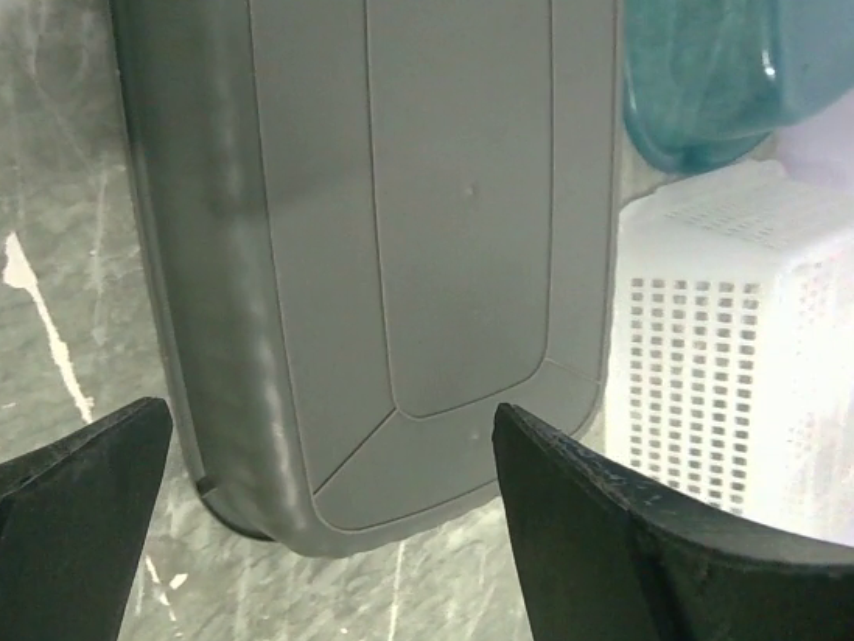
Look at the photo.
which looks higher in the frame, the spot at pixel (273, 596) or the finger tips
In the frame, the finger tips appear higher than the spot at pixel (273, 596).

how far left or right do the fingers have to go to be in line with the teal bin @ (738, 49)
Around 22.1 cm right.

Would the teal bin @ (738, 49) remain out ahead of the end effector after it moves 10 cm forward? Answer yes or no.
Yes.

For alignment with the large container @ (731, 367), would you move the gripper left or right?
right

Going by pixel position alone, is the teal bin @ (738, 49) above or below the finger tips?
The teal bin @ (738, 49) appears above the finger tips in the 2D image.

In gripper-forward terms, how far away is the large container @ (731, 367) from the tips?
The large container @ (731, 367): 16.8 cm.

